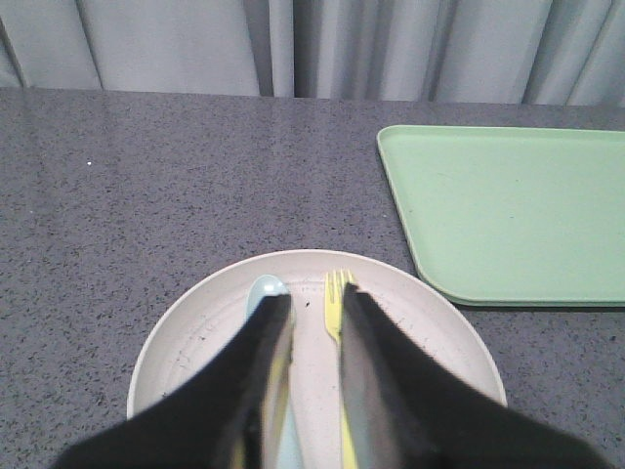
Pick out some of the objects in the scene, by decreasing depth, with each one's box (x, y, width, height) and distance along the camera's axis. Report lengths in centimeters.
1. green tray: [377, 125, 248, 181]; 42.5 cm
2. yellow fork: [324, 270, 33, 199]; 34.0 cm
3. white plate: [127, 250, 379, 218]; 30.3 cm
4. light blue spoon: [246, 275, 58, 194]; 25.3 cm

